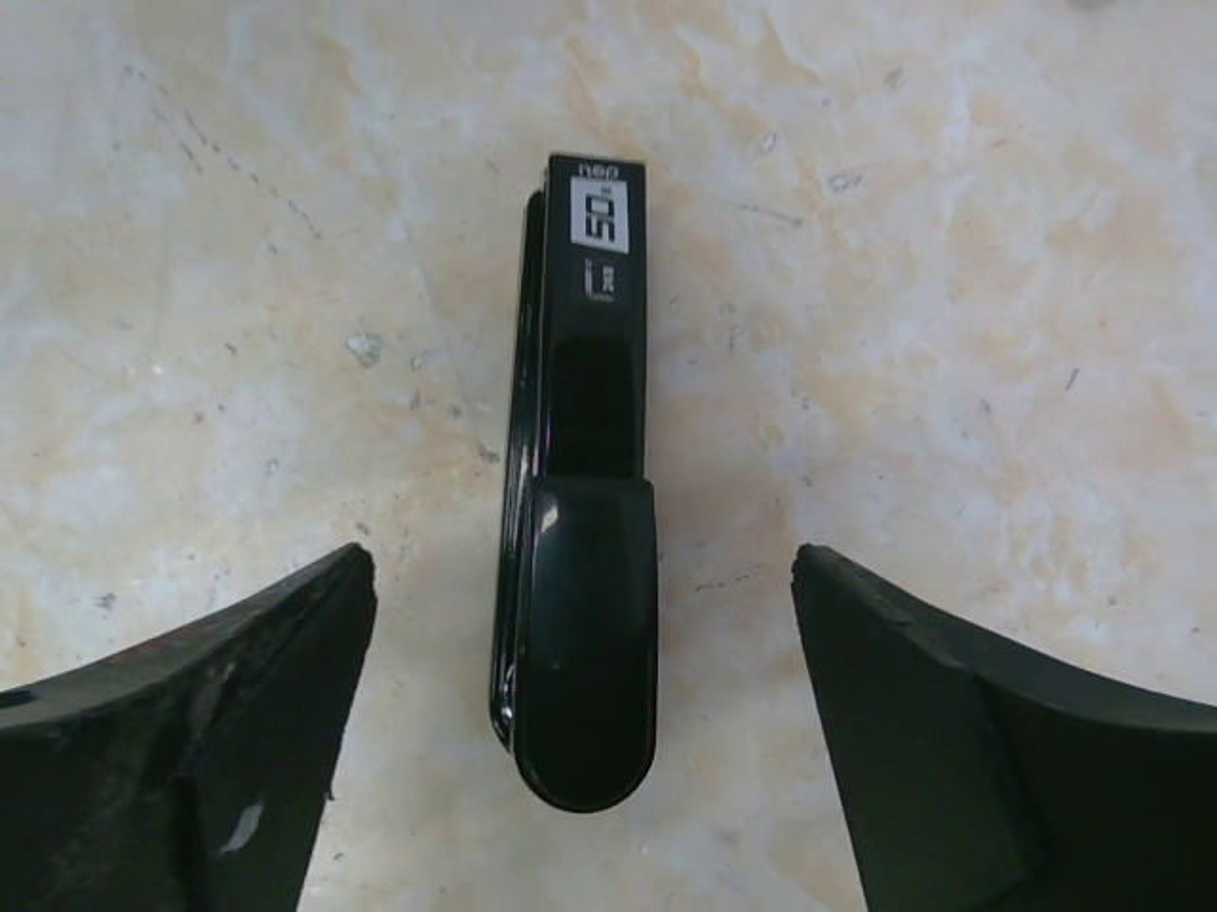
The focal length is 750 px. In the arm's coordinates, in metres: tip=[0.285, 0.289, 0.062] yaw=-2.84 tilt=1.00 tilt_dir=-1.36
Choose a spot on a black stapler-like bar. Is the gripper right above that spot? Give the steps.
Black stapler-like bar: at (577, 612)
Where the gripper would land: (589, 563)
Offset right in the image ~ -0.004 m
Offset up in the image ~ -0.009 m
Image right, in the arm's axes = (cos(yaw), sin(yaw)) = (cos(-2.84), sin(-2.84)) = (-0.955, -0.297)
Image up, in the arm's axes = (-sin(yaw), cos(yaw)) = (0.297, -0.955)
Move = offset right * image right + offset up * image up = -0.004 * (-0.955, -0.297) + (-0.009) * (0.297, -0.955) = (0.001, 0.010) m
Goal = tip + move = (0.285, 0.289) + (0.001, 0.010) = (0.286, 0.299) m
Distance to move = sqrt(0.001**2 + 0.010**2) = 0.010 m
Lined up (within 0.02 m)? 0.010 < 0.02, so yes
